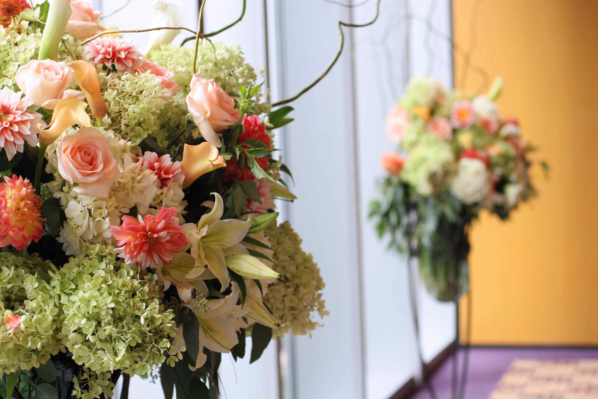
Question: The white lily seen at (214,241) is how far from the cream hydrangea cluster seen at (118,200)?
Answer: about 5.2 inches

Question: What's the depth of the white lily seen at (214,241) in this frame?
Answer: about 43.5 inches

Question: Tell me the distance from the viewpoint to the cream hydrangea cluster seen at (118,200).
Answer: about 42.4 inches

Question: What's the depth to point (214,227)?
Answer: about 43.5 inches

